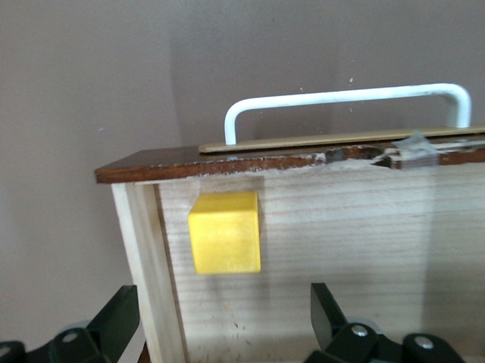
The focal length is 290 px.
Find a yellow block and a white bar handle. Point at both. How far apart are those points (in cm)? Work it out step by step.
Yellow block: pixel (223, 218), depth ~ 19.4 cm
White bar handle: pixel (457, 96), depth ~ 17.6 cm
Gap across the image ~ 16.2 cm
Depth gap = 19.4 - 17.6 = 1.8 cm
Distance = sqrt(gap across the image**2 + depth gap**2) = sqrt(16.2**2 + 1.8**2) = 16.3 cm
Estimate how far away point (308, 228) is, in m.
0.243
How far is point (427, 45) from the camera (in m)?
0.287
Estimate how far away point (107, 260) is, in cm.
38.3
